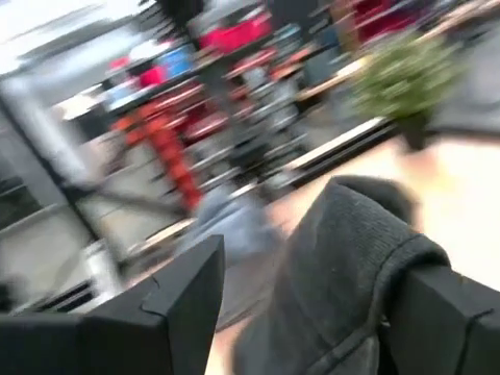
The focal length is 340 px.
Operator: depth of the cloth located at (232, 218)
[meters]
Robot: 0.425 meters
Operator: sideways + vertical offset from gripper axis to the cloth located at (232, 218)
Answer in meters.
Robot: Left 0.044 meters, then down 0.128 meters
